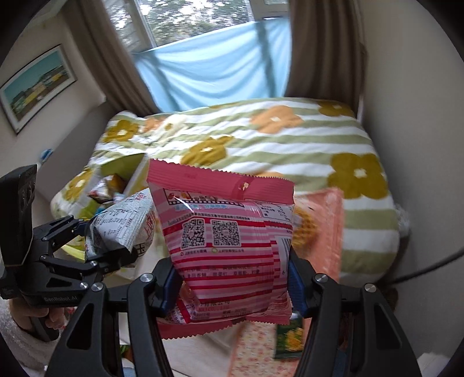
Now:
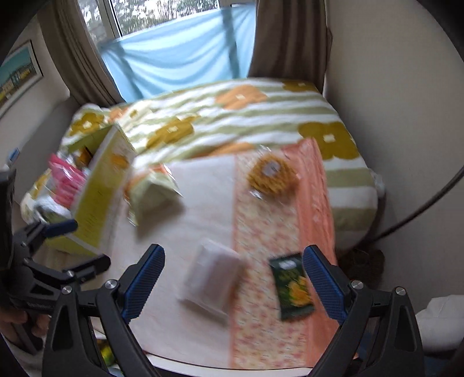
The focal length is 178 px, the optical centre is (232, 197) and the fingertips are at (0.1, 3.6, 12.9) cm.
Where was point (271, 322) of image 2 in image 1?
[265, 358]
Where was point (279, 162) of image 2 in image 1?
[302, 216]
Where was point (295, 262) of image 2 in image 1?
[297, 315]
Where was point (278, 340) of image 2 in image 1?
[268, 373]
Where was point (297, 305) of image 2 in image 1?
[290, 350]
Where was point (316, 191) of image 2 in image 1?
[332, 248]
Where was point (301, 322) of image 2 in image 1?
[290, 363]
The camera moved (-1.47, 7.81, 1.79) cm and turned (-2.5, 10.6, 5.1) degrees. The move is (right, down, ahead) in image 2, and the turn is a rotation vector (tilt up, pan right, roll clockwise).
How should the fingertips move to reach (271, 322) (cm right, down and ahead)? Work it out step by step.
In image 1: (265, 358)
Lens distortion: too large to triangulate
Depth by eye: about 19.9 cm
Right of the camera: about 5.4 cm
Down from the camera: about 17.4 cm
Offset = (right, down, depth) - fingertips = (5.4, 17.4, 19.9) - (0.1, 3.6, 12.9) = (5.3, 13.8, 7.0) cm
Between the fingers? no
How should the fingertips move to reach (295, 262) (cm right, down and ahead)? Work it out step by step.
In image 1: (297, 315)
Lens distortion: too large to triangulate
Depth by eye: about 23.9 cm
Right of the camera: about 9.3 cm
Down from the camera: about 9.6 cm
Offset = (right, down, depth) - fingertips = (9.3, 9.6, 23.9) - (0.1, 3.6, 12.9) = (9.2, 6.0, 11.0) cm
Between the fingers? no
